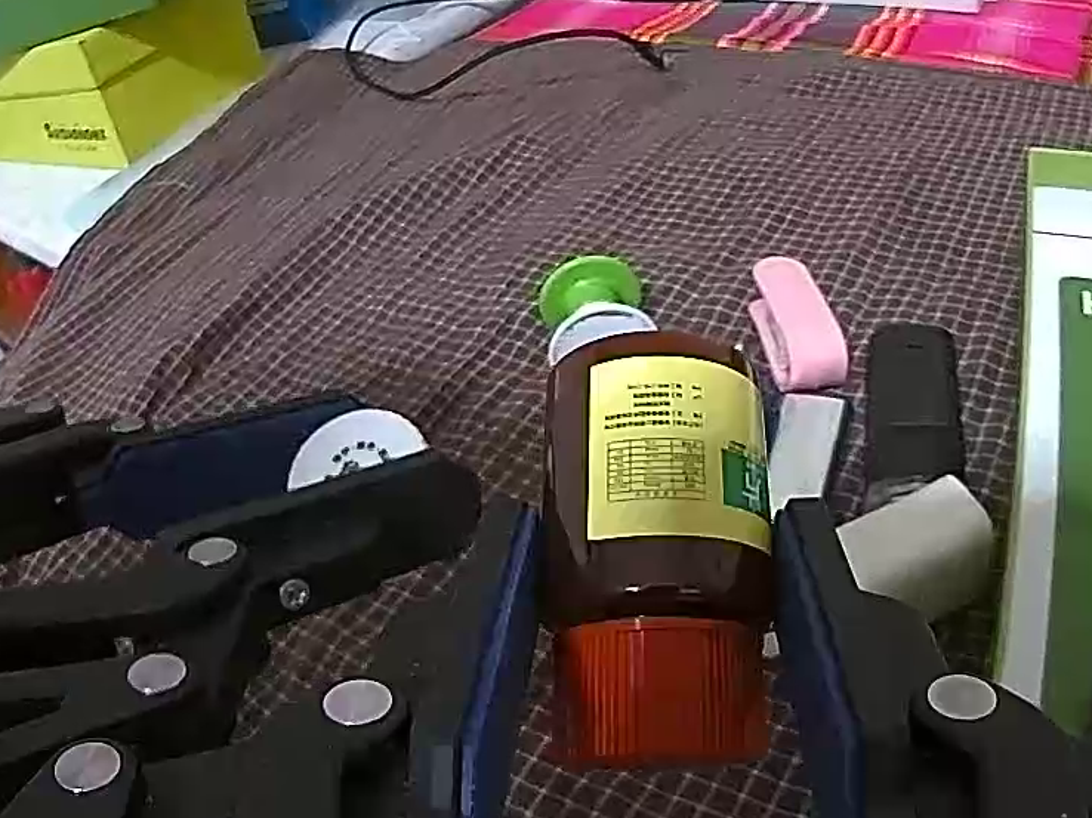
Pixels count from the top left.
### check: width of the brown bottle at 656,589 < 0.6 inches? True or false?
False.

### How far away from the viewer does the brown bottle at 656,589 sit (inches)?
4.1 inches.

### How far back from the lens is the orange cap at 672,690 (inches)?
3.9 inches.

